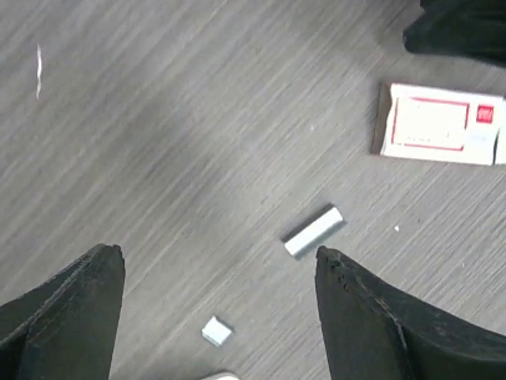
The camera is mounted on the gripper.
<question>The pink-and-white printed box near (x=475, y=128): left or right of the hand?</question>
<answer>right</answer>
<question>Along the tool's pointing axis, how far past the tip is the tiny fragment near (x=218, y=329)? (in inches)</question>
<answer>about 1.5 inches</answer>
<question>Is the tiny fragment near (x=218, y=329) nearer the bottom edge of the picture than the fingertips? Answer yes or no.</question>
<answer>yes</answer>
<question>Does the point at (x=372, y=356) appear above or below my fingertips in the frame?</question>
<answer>below</answer>
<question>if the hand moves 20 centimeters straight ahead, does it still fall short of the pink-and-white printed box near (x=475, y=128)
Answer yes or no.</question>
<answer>no</answer>
